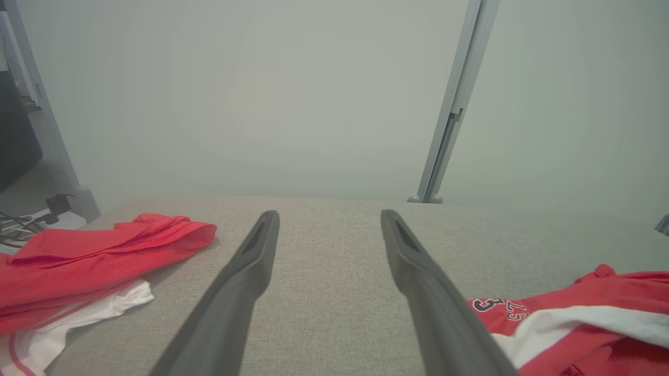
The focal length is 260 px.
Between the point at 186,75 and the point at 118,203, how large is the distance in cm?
41.8

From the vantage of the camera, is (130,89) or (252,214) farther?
(130,89)

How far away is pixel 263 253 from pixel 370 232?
30.1 centimetres

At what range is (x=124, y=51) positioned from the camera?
535mm

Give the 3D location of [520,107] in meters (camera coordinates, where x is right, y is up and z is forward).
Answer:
(0.502, 0.254, 0.678)

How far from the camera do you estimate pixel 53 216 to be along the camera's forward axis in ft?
2.73

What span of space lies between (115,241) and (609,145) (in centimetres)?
117.7

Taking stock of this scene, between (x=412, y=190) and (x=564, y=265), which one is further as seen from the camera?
(x=412, y=190)

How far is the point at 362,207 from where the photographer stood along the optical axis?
1.470 ft

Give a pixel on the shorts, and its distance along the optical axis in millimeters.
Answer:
(575, 319), 198 millimeters

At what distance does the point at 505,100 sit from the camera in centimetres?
67.0

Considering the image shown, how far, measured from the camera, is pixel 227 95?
1.978ft

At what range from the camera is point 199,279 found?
26.9 centimetres

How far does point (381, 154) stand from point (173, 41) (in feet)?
1.83

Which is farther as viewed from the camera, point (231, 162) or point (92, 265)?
point (231, 162)

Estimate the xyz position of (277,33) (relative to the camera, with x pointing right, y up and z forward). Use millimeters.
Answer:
(-127, 370, 554)

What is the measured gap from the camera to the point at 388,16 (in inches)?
21.99

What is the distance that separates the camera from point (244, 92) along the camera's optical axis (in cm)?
60.5
